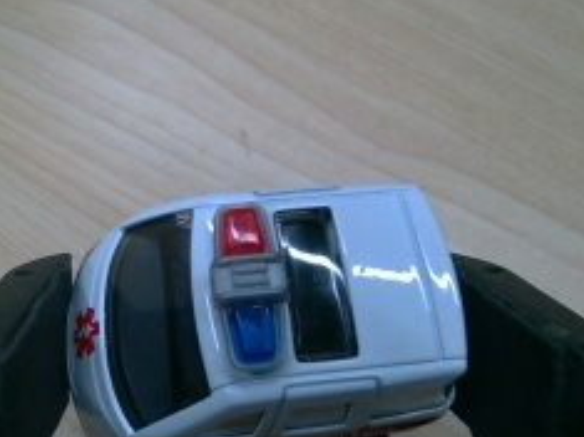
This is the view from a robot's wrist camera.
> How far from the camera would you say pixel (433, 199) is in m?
roughly 0.164 metres
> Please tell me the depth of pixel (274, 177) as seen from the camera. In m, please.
roughly 0.160 metres
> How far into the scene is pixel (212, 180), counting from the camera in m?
roughly 0.156 metres
